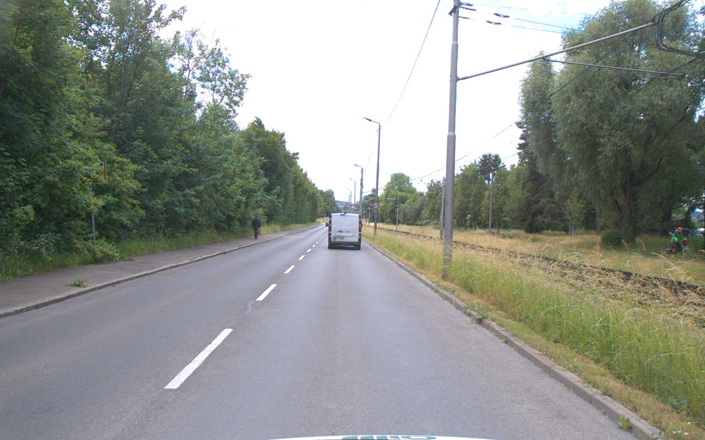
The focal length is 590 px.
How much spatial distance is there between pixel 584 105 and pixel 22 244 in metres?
35.9

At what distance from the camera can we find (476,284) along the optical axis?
40.0 feet

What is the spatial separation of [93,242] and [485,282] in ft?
39.7

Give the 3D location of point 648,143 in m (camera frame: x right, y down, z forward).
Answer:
(21.74, -5.22, 44.43)

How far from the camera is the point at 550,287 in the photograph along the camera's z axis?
8012 mm

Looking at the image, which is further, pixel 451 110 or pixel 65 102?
pixel 65 102

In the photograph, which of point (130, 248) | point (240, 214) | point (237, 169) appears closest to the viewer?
point (130, 248)

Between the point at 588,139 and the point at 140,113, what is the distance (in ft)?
101

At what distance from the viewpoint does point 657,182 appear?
42698 mm

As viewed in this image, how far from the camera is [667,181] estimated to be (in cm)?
4118

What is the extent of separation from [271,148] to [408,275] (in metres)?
58.8

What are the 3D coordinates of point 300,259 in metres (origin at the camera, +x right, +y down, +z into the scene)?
(-2.22, 1.57, 22.67)

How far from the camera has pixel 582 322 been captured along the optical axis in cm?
716

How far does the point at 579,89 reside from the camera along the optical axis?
41100mm

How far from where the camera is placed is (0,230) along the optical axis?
1325cm

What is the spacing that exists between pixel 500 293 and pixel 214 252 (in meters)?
17.5

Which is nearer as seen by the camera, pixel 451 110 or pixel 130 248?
pixel 451 110

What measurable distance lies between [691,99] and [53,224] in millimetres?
42218

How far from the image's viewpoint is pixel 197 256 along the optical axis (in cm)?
2262

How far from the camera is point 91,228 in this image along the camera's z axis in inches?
714

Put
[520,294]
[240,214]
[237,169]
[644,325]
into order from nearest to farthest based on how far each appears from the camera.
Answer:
[644,325], [520,294], [237,169], [240,214]

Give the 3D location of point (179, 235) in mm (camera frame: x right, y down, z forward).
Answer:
(-7858, 781, 25995)

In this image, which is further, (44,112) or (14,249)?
(44,112)
